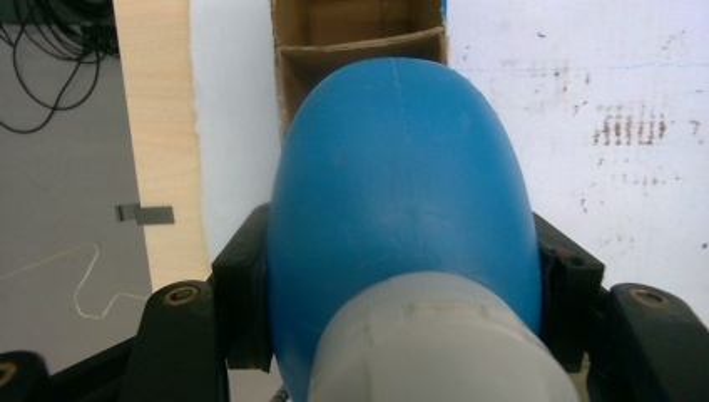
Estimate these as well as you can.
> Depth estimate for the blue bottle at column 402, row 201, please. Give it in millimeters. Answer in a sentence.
The distance between the lens and the blue bottle at column 402, row 201 is 71 millimeters.
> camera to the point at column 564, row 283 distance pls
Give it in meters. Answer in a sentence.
The distance from the camera to the point at column 564, row 283 is 0.074 meters.
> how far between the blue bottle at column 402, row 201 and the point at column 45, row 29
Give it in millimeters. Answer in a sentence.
The 3D distance between the blue bottle at column 402, row 201 and the point at column 45, row 29 comes to 1357 millimeters.
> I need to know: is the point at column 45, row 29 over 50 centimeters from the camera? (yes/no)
yes
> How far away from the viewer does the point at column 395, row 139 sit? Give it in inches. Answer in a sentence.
The distance from the camera to the point at column 395, row 139 is 3.0 inches.
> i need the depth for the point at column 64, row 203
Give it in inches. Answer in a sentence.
The camera sees the point at column 64, row 203 at a depth of 43.6 inches.
